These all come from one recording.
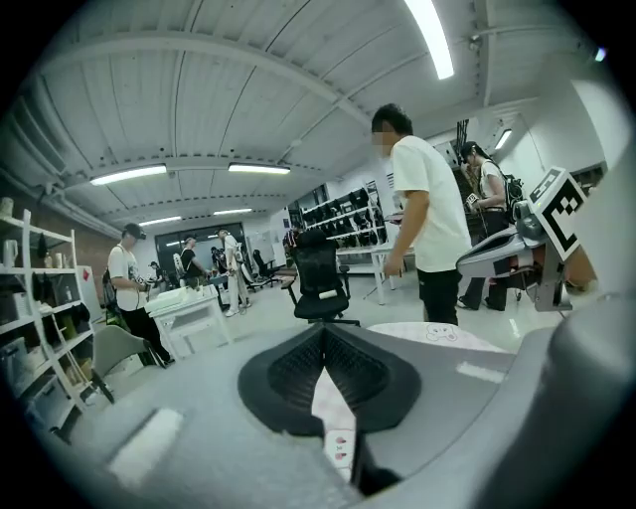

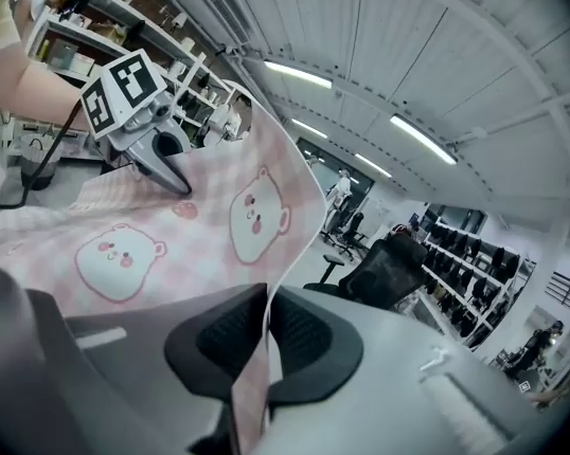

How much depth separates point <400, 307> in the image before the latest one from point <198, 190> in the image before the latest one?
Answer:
Approximately 4.3 feet
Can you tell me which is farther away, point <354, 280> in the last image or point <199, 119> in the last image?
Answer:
Point <199, 119> in the last image
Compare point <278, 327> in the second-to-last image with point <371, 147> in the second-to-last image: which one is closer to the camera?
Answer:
Point <278, 327> in the second-to-last image
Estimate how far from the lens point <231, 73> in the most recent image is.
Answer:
Approximately 8.4 feet
